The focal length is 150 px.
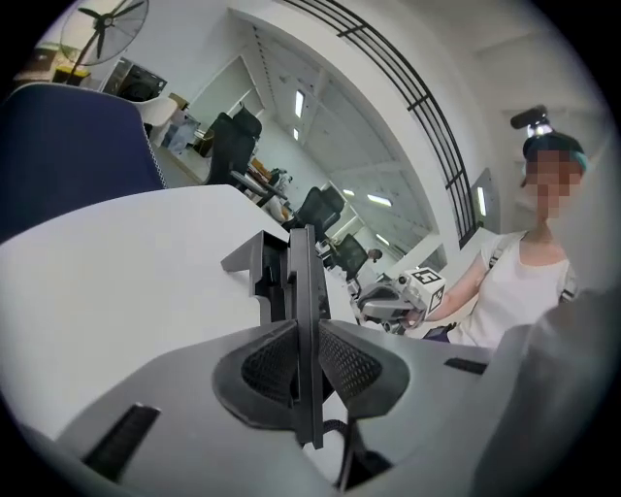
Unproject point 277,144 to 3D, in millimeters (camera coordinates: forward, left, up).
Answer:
(4236, 959, 3486)

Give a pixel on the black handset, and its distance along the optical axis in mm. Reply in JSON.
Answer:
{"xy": [307, 282], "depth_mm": 111}

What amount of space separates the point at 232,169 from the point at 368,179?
379.6 centimetres

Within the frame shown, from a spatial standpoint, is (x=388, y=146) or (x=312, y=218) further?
(x=388, y=146)

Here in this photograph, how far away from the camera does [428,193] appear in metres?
1.955

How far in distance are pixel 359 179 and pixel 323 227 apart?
340.5cm

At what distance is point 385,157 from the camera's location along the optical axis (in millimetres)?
2418

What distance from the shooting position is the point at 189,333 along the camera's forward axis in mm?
104

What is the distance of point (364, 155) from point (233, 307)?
3.866 meters

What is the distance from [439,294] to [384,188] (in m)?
3.997

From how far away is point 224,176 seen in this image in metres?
0.902

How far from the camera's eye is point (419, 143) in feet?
5.150

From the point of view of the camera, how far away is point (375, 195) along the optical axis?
3880 mm

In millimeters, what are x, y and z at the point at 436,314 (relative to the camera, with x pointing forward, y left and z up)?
(238, -278, -141)

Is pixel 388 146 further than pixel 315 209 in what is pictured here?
Yes

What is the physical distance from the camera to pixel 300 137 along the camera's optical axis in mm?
4227

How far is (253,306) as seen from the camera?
0.192m
